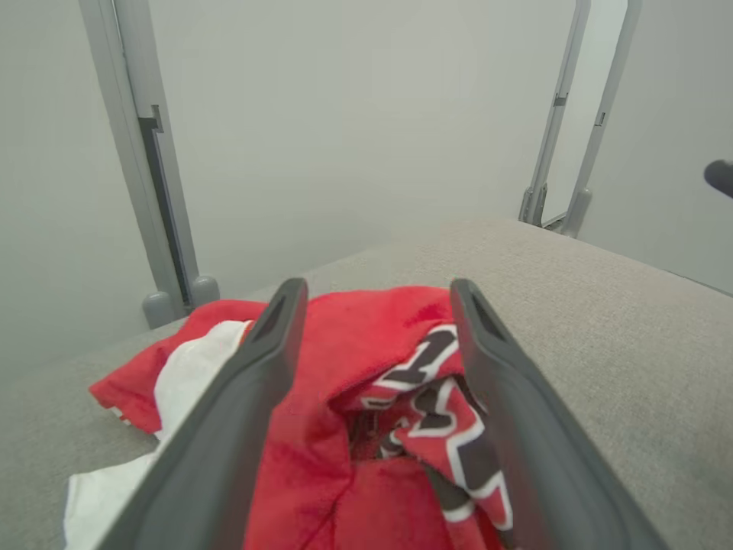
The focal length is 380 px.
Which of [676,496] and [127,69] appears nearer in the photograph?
[676,496]

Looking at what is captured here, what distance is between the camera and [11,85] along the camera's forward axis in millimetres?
378

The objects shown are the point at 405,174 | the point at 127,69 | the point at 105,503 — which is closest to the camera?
the point at 105,503

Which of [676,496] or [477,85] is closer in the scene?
[676,496]

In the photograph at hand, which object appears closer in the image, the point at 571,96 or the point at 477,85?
the point at 477,85

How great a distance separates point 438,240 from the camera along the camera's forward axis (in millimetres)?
485

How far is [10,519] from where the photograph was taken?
17.8cm

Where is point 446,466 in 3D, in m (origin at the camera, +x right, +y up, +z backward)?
(0.023, -0.054, -0.105)

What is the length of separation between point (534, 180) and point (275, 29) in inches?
34.91

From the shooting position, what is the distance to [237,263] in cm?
63.0

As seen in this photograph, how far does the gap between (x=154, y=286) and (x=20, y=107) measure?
0.265m

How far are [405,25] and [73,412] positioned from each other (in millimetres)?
685

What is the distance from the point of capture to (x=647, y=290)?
1.276 feet

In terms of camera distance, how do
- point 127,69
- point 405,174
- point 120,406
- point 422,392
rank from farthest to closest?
point 405,174
point 127,69
point 120,406
point 422,392

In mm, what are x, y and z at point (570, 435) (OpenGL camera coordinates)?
(34, -27, -61)

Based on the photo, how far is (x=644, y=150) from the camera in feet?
2.989

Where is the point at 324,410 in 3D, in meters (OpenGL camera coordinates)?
(-0.014, -0.046, -0.128)

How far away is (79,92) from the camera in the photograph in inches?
16.29

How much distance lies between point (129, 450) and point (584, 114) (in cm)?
130.3

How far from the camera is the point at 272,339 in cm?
8.5

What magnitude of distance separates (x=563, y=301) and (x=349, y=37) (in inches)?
19.75

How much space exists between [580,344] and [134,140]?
0.545 m

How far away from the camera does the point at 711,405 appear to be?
25.3 centimetres
